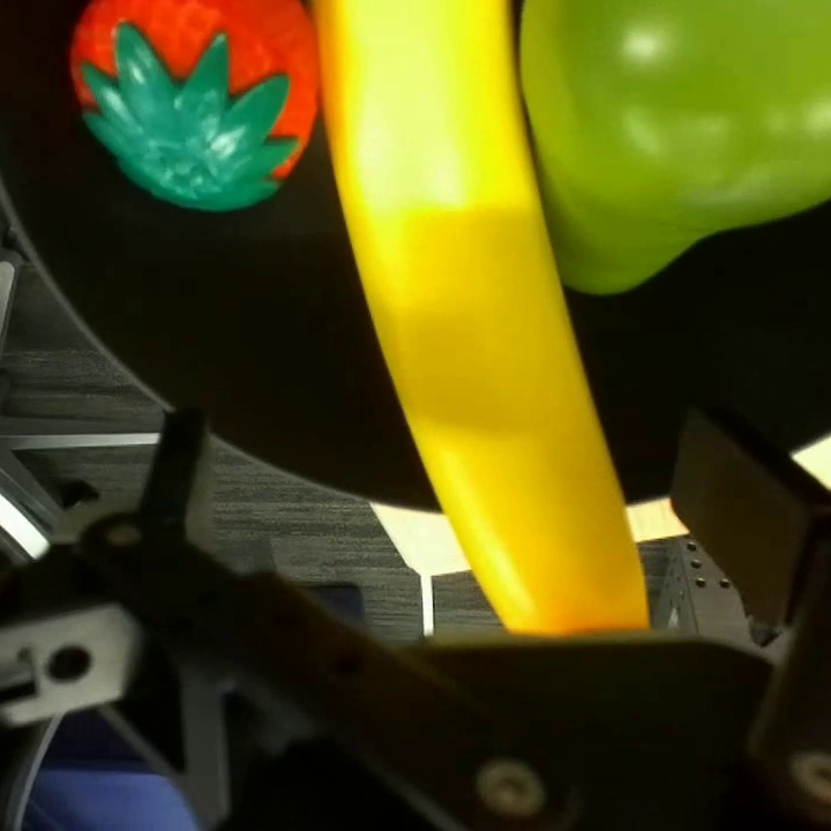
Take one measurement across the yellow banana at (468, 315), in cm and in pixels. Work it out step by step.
Physical size ~ 3.6 cm
Edges: (379, 337), (561, 294)
Apparent size = sqrt((561 - 379)**2 + (337 - 294)**2) = 187 px
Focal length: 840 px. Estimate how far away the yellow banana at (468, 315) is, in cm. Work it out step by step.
Distance = focal length * physical size / apparent size = 840 * 3.6 / 187 = 16.2 cm
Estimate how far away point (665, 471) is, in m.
0.173
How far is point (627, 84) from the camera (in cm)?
12.7
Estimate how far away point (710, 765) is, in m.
0.080
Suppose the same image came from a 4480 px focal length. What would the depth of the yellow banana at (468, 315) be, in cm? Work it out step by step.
Distance = focal length * physical size / apparent size = 4480 * 3.6 / 187 = 86.2 cm
